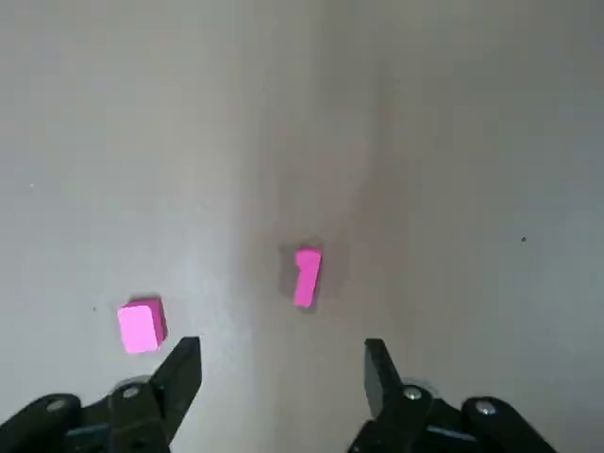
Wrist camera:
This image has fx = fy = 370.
How far apart are the surface at 525,256 and the surface at 41,81 in real space, point to point? Round it. Tell me briefly.
Just about 13 inches.
Say the depth of the surface at 266,156. Round it. Tell me briefly.
Its depth is about 9 inches.
distance from the surface at 361,169 to the surface at 40,126? Round it. Tell me briefly.
Best guess: 8 inches.
Where along the depth axis is the surface at 40,126, counting from the camera? Round it. Tell me briefly.
The surface at 40,126 sits about 9 inches away.
How far is the surface at 226,131 from where the picture was taken? Round it. Tell me briefly.
The surface at 226,131 sits about 9 inches away.
Give me the range from the camera to the surface at 383,277. Round it. Tell me briefly.
10 inches.
I'd like the distance from the camera to the surface at 361,169. Round it. Tell me briefly.
9 inches.
